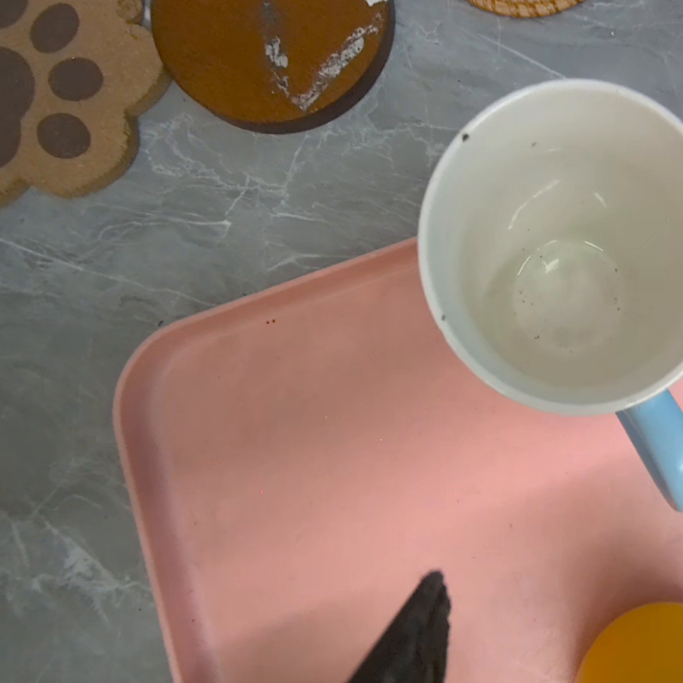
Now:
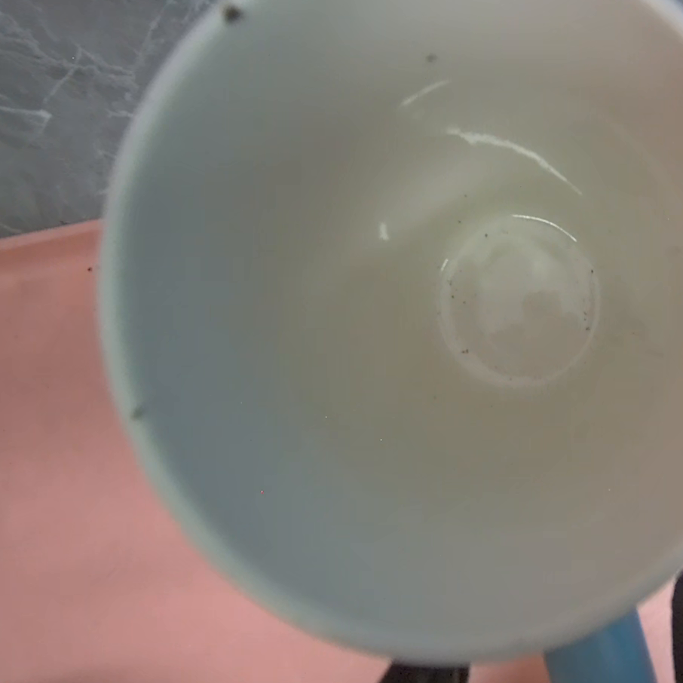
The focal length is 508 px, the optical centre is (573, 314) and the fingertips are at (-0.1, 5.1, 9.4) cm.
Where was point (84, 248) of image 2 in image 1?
[267, 307]
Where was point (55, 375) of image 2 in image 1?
[248, 400]
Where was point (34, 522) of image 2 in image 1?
[240, 510]
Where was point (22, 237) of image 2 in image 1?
[222, 306]
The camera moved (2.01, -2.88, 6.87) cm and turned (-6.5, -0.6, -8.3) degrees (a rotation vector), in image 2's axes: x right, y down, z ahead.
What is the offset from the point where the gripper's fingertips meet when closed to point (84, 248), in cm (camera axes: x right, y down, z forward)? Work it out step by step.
In image 1: (267, 307)
Lens distortion: small
Corrected for the turn = (267, 307) rotated by (6.5, 0.6, 8.3) degrees = (279, 205)
Shift in x = 279 - 84 = 195 px
Pixels from centre = 279 - 573 = -294 px
Depth = (focal length · move right - pixels from centre · move ahead) / shift = (508 · 2.01 - (-294) · 6.87) / 195 = (1021.08 - (-2019.78)) / 195 = 3040.86 / 195 = 15.6 cm
Right of the camera = (x - centre x) · depth / focal length = (84 - 573) · 15.6 / 508 = -15.0 cm
Down from the camera = (y - centre y) · depth / focal length = (248 - 314) · 15.6 / 508 = -2.0 cm
From the fingertips = (right, down, depth) - fingertips = (-15.0, -2.0, 15.6) - (-0.1, 5.1, 9.4) = (-14.9, -7.1, 6.2) cm
Would closing now pinch that exact spot? no
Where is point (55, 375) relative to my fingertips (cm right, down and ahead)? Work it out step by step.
In image 1: (248, 400)
Lens distortion: small
Corrected for the turn = (248, 400) rotated by (6.5, 0.6, 8.3) degrees = (253, 295)
Shift in x = 253 - 55 = 198 px
Pixels from centre = 253 - 573 = -320 px
Depth = (focal length · move right - pixels from centre · move ahead) / shift = (508 · 2.01 - (-320) · 6.87) / 198 = (1021.08 - (-2198.4)) / 198 = 3219.48 / 198 = 16.3 cm
Right of the camera ≈ -16.6 cm
Down from the camera ≈ 1.8 cm
From the fingertips = (right, down, depth) - fingertips = (-16.6, 1.8, 16.3) - (-0.1, 5.1, 9.4) = (-16.5, -3.3, 6.9) cm
Would closing now pinch that exact spot? no
